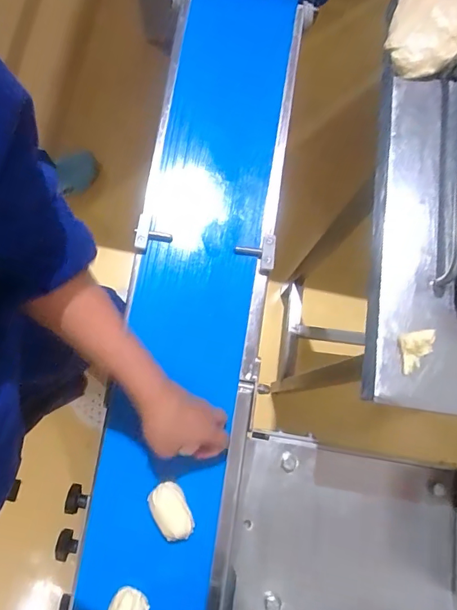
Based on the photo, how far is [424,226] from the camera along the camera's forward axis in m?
0.425

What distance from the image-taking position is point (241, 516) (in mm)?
567

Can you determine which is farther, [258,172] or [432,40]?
[258,172]

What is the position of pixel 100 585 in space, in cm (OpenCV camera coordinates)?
(-15.0, 32.7, 50.7)

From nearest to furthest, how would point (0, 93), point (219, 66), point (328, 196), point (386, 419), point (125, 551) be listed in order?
1. point (0, 93)
2. point (125, 551)
3. point (219, 66)
4. point (328, 196)
5. point (386, 419)

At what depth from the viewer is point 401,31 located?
455 mm

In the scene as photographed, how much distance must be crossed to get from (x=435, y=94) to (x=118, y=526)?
0.570m

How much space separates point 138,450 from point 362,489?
28.6 centimetres

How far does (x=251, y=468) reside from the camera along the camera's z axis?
1.900 ft

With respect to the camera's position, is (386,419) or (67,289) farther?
(386,419)

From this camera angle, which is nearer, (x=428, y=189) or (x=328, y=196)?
(x=428, y=189)

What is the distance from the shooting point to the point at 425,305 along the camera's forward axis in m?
0.409

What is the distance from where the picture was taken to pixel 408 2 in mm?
460

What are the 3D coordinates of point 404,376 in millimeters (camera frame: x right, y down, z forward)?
(145, 61, 396)

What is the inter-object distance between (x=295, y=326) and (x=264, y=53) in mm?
653

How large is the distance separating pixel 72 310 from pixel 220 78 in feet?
2.273

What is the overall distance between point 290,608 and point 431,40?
62.8cm

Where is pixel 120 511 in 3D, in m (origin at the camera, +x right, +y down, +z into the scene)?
(-0.133, 0.252, 0.534)

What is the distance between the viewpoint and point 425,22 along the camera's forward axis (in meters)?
0.445

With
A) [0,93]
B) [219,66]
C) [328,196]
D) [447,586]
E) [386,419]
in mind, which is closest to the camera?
[0,93]

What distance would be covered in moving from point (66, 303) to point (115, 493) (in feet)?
0.949

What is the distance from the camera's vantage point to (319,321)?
1.349m

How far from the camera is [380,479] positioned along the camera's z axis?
0.593 meters
